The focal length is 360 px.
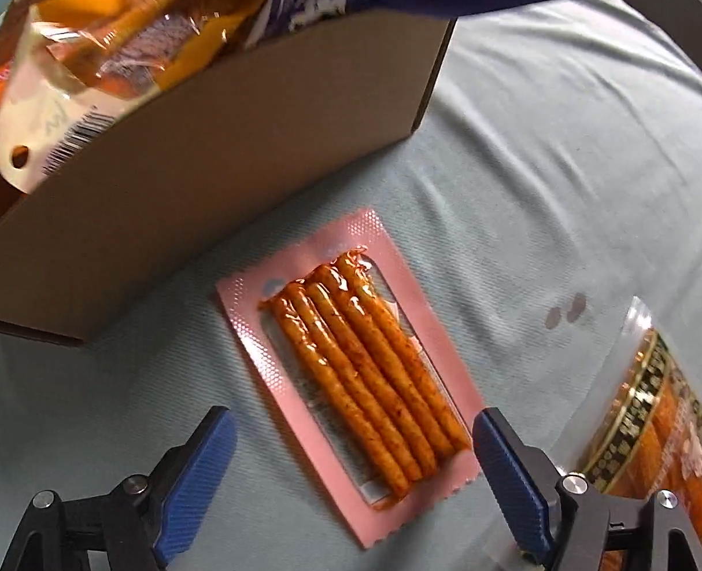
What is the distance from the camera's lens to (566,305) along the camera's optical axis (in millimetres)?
129

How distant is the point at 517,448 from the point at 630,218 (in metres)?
0.144

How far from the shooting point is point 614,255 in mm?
137

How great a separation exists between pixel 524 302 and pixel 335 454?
0.297ft

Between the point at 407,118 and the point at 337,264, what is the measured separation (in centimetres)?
6.7

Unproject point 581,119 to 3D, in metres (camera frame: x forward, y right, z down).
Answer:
(0.160, 0.132, -0.099)

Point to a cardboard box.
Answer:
[221,175]

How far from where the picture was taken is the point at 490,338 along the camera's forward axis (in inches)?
4.88

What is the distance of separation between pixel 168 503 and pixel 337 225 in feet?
0.352

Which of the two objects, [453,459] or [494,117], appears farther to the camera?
[494,117]

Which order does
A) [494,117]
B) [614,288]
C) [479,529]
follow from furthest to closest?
[494,117]
[614,288]
[479,529]

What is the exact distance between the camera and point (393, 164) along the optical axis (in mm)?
143

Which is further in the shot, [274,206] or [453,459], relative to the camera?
[274,206]

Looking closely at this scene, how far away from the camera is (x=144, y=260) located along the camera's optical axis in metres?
0.105

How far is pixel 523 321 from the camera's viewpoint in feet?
0.414

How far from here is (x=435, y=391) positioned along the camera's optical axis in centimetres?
11.6

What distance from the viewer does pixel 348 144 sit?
0.420ft

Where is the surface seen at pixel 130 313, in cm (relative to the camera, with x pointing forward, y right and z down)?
(12.0, -8.6, 1.0)
